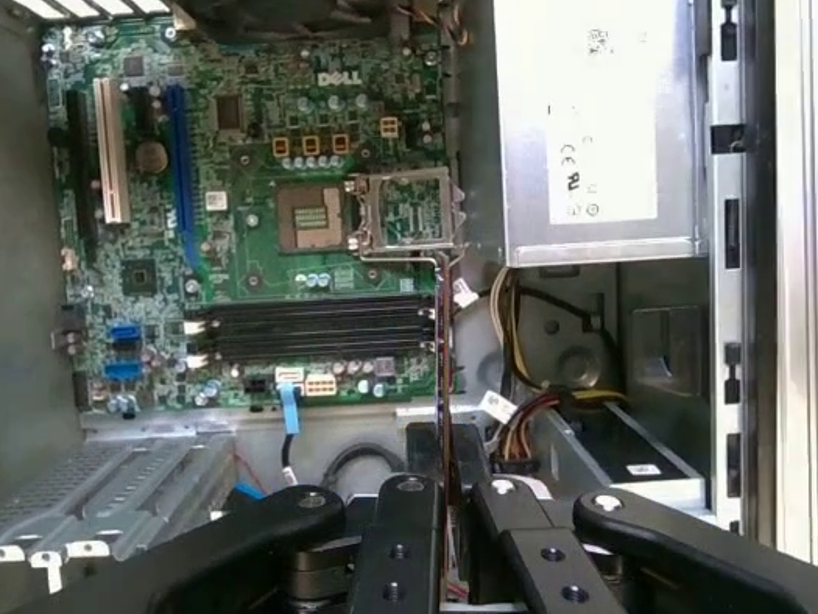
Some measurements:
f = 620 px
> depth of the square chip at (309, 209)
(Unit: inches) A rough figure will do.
15 in
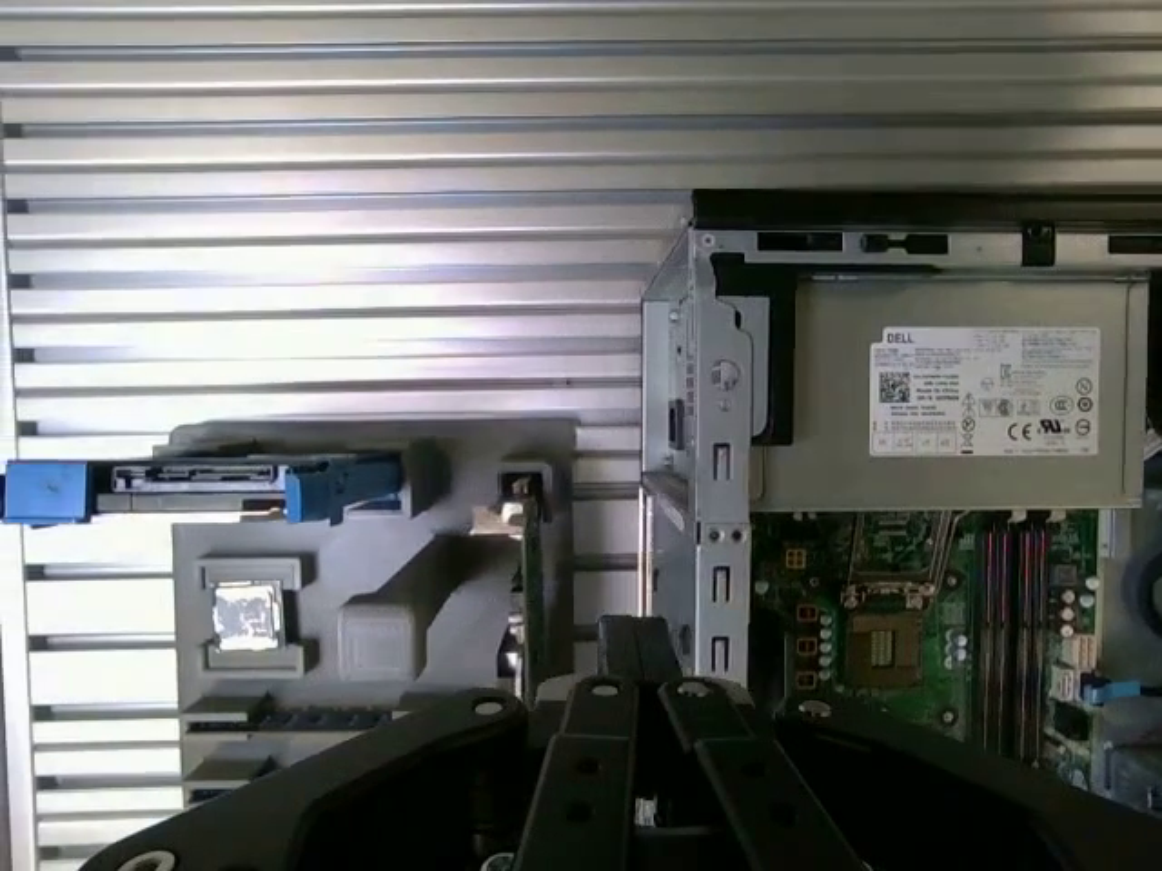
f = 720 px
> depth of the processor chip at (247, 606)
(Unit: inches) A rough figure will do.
15 in
